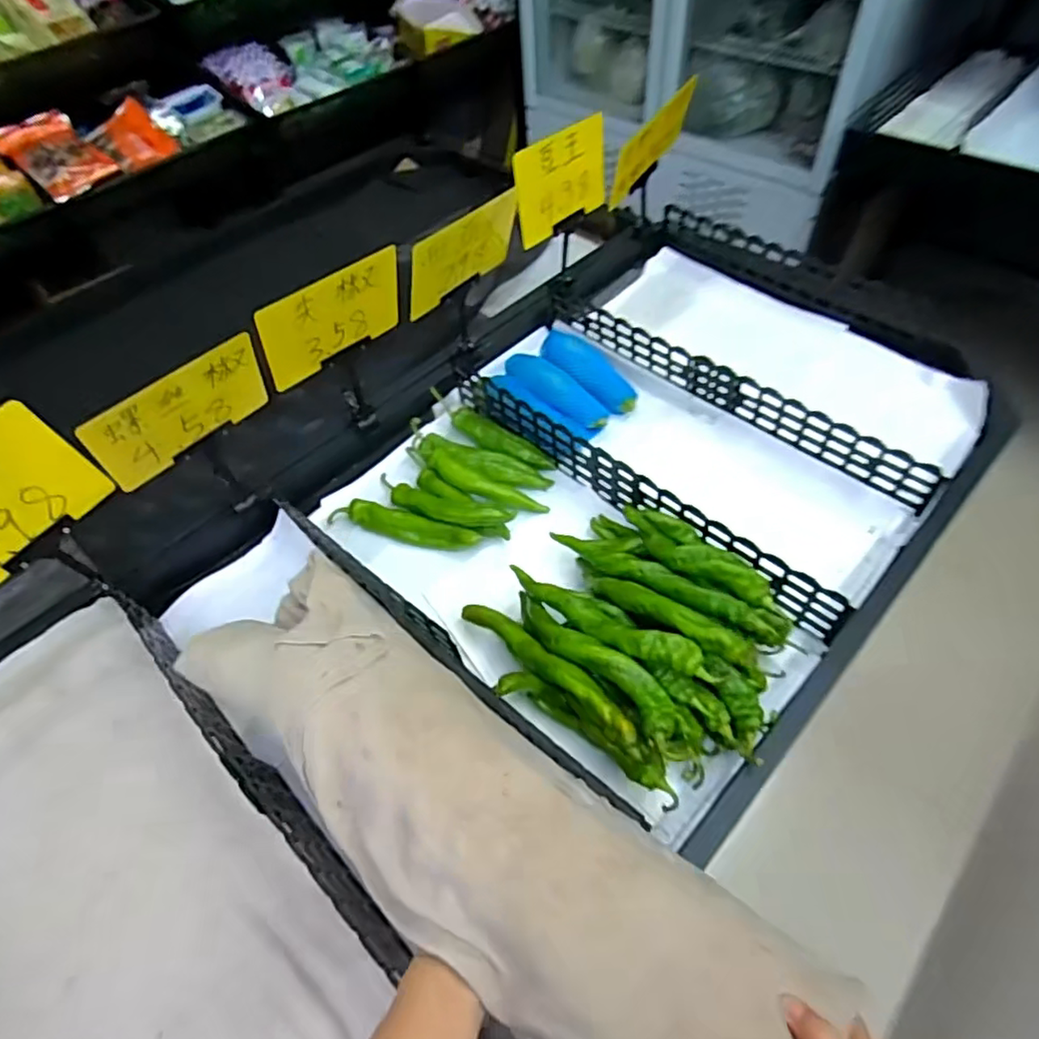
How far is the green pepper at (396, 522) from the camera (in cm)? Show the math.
Endpoints: (340, 508), (473, 547)
Actual span ≈ 19.8 cm
Span in the image = sqrt((473 - 340)^2 + (547 - 508)^2) = 139 px
Focal length ≈ 630 px
Distance = focal length * actual span / span in the image = 630 * 19.8 / 139 = 89.7 cm
